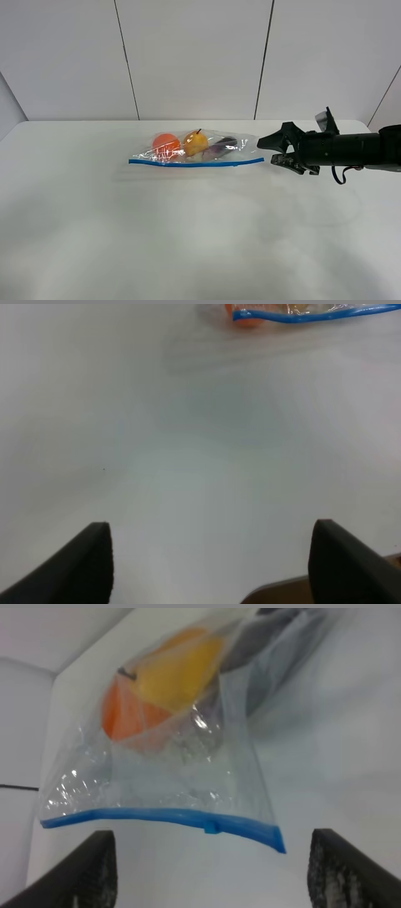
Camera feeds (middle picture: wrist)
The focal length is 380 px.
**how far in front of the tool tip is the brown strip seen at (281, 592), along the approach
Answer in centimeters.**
About 16.5 cm.

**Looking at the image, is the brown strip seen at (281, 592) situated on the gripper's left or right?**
Right.

